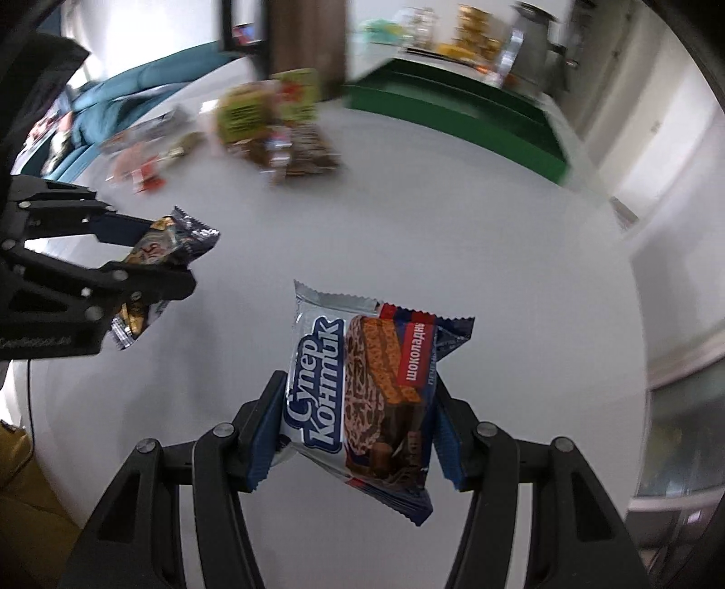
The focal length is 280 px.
distance from camera to pixel (x=345, y=235)?
(1) 19.4 centimetres
(2) 37.3 centimetres
Answer:
(1) 19.4 centimetres
What's the range from the camera to pixel (x=548, y=371)?
(1) 16.0 centimetres
(2) 7.0 centimetres
(3) 10.6 centimetres
Answer:
(1) 16.0 centimetres
Compute the depth of pixel (x=543, y=240) in camera coordinates.
(1) 12.5 centimetres
(2) 21.1 centimetres
(3) 7.4 centimetres
Answer:
(2) 21.1 centimetres
Tell me how far into the scene pixel (x=450, y=191) sits, measured from the camera.
(1) 14.2 centimetres
(2) 22.3 centimetres
Answer:
(2) 22.3 centimetres
Distance, pixel (x=345, y=235) to pixel (x=561, y=392)?
(1) 33.3 centimetres
(2) 19.7 centimetres
Answer:
(2) 19.7 centimetres
Pixel (x=269, y=364) is how far from the camera?
(1) 23.4 centimetres
(2) 15.4 centimetres
Answer:
(2) 15.4 centimetres
Tell me how far into the scene pixel (x=332, y=348) sits, measured from the camera.
(1) 37.9 centimetres
(2) 8.4 centimetres
(3) 13.9 centimetres
(4) 22.9 centimetres
Answer:
(2) 8.4 centimetres
